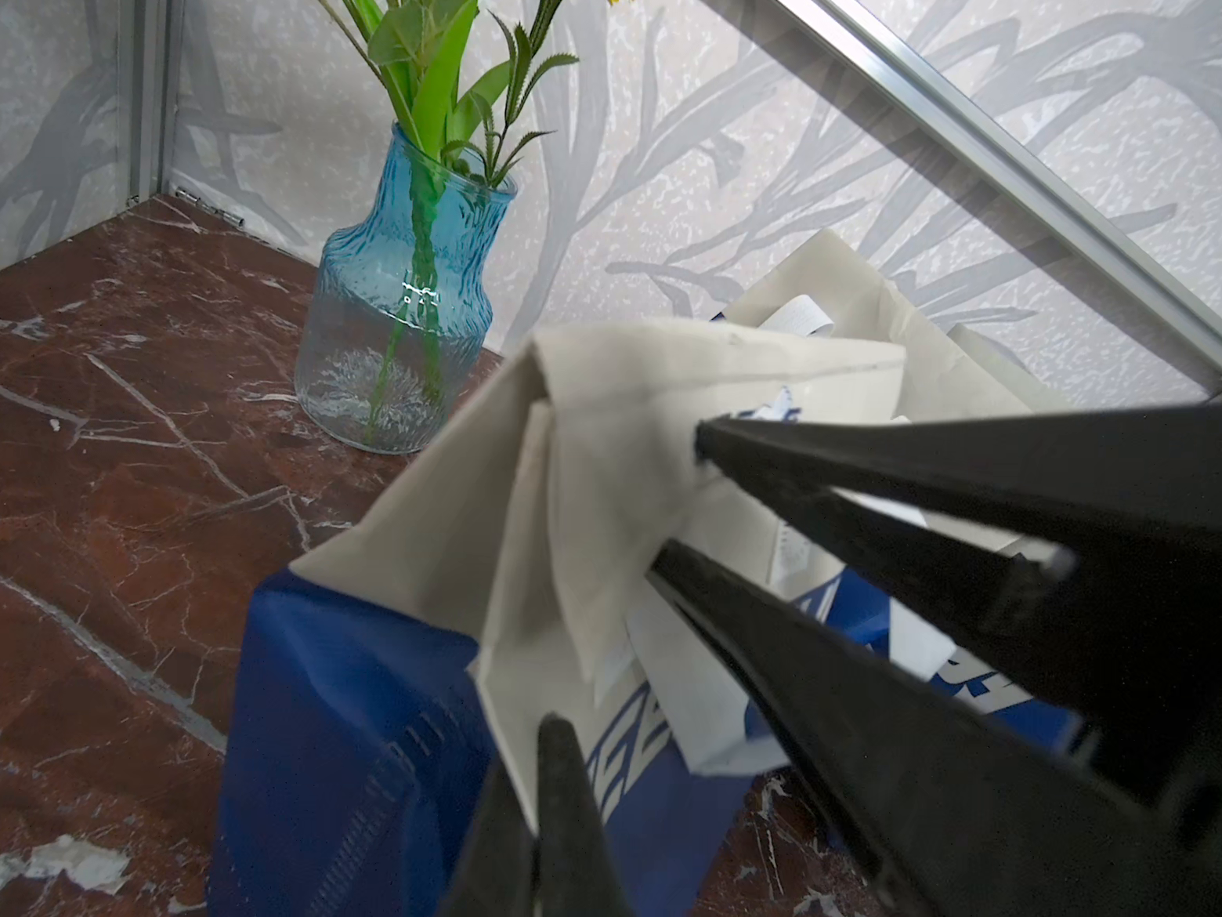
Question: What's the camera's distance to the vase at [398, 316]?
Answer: Approx. 13.3 inches

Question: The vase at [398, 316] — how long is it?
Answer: Approx. 7.5 inches

